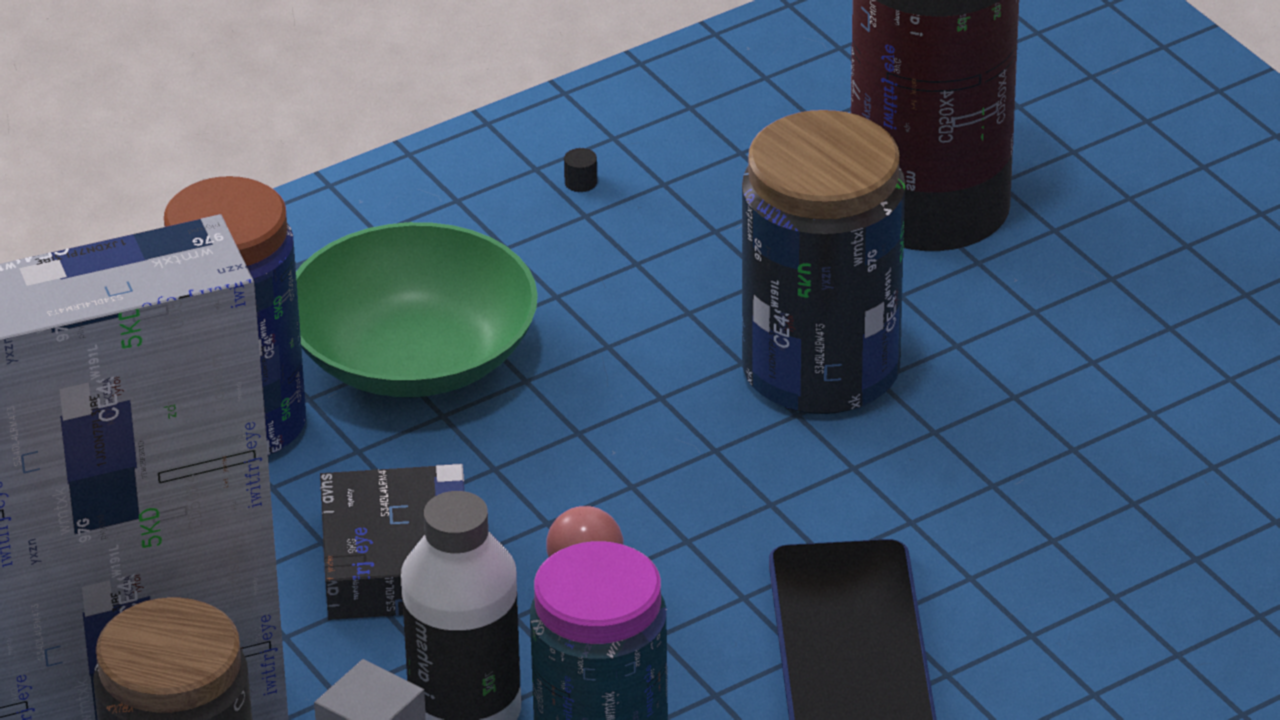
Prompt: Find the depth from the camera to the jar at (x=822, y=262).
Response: Looks like 2.52 metres.

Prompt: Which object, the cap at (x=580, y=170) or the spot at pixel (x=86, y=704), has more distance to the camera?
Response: That's the cap at (x=580, y=170).

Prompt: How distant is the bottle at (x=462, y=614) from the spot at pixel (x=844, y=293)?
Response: Roughly 0.30 metres in a straight line.

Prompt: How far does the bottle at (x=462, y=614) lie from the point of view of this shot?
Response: Around 2.35 metres.

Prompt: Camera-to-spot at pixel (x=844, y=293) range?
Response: 2.54 metres.

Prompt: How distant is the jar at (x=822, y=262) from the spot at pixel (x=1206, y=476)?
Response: Around 0.23 metres.

